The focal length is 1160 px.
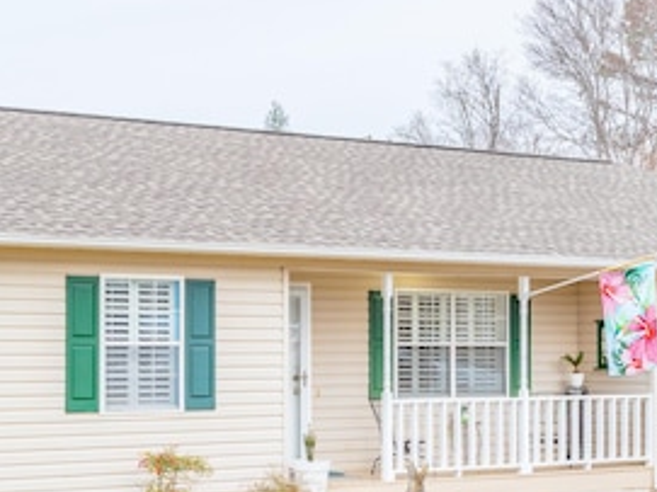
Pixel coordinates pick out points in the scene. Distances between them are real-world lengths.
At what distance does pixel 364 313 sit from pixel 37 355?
4.31m

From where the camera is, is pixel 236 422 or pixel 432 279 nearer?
pixel 236 422

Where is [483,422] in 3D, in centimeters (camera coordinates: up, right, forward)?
(-192, 166, 1289)

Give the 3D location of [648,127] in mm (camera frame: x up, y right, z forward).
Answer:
(3188, 8588, 33659)

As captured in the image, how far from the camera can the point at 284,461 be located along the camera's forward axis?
11122 mm

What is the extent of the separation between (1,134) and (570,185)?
8014 mm

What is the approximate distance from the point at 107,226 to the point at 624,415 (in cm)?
661

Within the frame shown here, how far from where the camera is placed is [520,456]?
12945 mm

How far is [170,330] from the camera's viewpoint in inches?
418

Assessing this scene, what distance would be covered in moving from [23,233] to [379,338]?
4.76 m

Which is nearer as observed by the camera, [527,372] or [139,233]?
[139,233]

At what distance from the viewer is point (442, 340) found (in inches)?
534

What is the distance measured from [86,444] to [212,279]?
1.97 metres

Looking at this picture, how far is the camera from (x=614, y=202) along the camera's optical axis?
16.2 meters

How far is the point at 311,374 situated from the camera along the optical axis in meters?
12.6

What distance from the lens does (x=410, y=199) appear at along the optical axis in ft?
45.8

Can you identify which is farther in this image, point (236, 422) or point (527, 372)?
point (527, 372)

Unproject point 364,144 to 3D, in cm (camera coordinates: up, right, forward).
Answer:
(139, 47, 1639)

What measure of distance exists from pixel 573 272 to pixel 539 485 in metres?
2.43

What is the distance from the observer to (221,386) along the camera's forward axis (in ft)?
35.5

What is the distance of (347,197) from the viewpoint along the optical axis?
13.4 meters
